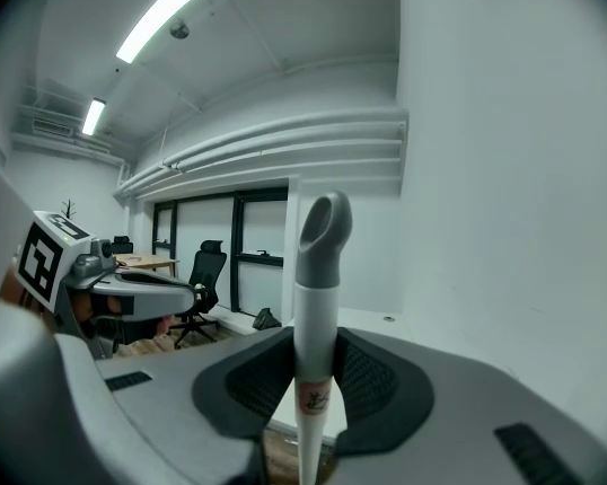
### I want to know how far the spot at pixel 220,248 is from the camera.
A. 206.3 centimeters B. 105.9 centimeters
A

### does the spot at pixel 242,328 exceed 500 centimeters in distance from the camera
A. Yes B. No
B

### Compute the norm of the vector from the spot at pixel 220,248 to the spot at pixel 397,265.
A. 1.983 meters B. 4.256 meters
A

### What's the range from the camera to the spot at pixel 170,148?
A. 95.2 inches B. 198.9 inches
A

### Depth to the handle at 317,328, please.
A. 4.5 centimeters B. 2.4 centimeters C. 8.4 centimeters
C

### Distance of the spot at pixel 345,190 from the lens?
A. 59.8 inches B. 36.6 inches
A

